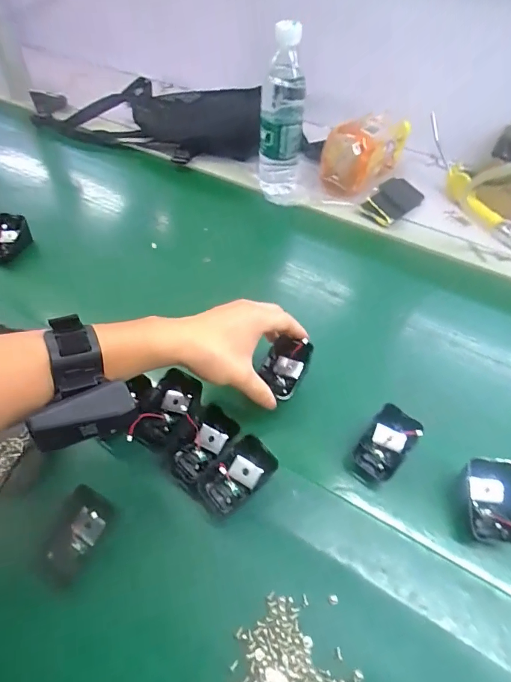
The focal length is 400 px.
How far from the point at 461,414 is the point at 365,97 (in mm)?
613

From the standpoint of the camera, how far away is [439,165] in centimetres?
77.0

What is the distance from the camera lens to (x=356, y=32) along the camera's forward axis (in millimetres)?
612

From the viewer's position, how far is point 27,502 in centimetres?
38.0

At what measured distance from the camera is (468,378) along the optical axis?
48.3 cm

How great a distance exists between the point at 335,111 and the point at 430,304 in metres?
0.44

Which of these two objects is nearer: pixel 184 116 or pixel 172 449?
pixel 172 449

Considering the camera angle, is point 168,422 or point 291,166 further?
point 291,166

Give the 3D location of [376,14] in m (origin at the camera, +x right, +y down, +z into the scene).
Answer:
(0.183, -0.494, 0.601)

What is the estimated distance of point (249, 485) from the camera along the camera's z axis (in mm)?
359

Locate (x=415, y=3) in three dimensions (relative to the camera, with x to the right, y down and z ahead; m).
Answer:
(0.250, -0.526, 0.620)

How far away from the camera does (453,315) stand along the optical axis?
541mm

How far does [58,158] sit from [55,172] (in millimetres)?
53

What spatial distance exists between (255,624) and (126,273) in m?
0.97

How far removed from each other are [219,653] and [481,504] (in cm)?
25.9

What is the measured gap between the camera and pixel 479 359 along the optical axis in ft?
1.62

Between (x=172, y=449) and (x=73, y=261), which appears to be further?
(x=73, y=261)

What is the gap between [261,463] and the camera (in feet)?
1.19

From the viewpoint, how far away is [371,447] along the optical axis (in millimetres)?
392

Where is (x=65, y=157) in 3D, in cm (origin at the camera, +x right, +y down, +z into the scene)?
(-37.8, -36.6, 79.2)

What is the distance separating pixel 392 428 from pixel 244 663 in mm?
232

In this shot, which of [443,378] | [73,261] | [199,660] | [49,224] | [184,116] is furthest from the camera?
[73,261]

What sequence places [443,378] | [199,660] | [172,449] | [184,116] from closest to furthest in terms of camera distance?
[199,660] < [172,449] < [443,378] < [184,116]
